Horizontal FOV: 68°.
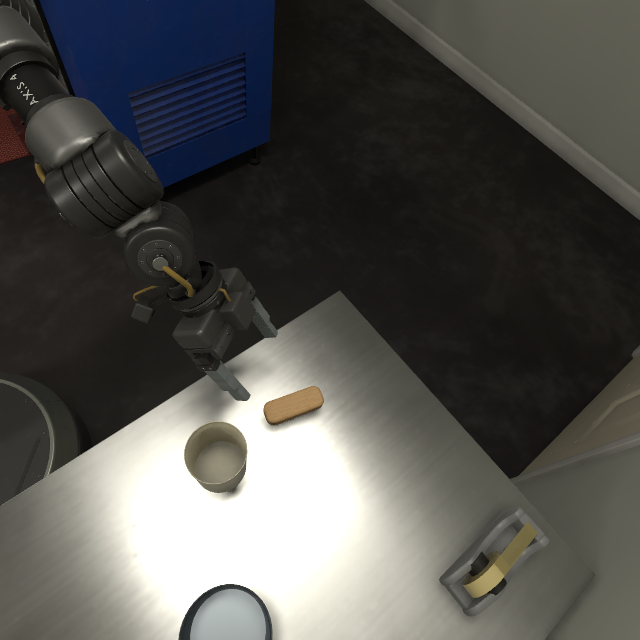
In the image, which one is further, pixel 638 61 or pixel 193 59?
pixel 638 61

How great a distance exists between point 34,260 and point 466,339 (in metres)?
1.70

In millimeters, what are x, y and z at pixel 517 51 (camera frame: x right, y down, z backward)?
(989, -1345, -2361)

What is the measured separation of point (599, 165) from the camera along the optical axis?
7.610 ft

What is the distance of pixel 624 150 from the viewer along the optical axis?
7.237 ft

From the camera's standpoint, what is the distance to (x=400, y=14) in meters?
2.77

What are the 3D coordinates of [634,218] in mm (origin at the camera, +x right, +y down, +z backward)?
(1537, -496, -2303)

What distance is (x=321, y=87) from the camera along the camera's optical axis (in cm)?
248.6

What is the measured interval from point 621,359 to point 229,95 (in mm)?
1852

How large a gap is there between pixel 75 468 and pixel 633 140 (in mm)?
2536

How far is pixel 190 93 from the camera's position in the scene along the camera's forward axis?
1.63m

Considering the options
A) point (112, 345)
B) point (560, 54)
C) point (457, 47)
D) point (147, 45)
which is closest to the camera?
point (147, 45)

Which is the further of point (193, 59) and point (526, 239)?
point (526, 239)

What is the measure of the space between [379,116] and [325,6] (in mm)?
980

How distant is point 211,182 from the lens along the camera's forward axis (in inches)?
82.20

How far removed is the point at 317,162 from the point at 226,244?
63.7cm

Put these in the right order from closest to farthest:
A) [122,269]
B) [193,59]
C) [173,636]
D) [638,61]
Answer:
[173,636]
[193,59]
[122,269]
[638,61]

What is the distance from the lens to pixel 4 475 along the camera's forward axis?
121.0 cm

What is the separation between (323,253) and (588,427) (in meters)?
1.15

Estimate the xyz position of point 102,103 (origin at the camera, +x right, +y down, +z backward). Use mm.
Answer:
(-667, -664, -1446)

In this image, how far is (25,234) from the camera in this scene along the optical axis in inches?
72.79

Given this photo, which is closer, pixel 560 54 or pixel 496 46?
pixel 560 54

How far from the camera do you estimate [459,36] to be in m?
2.57
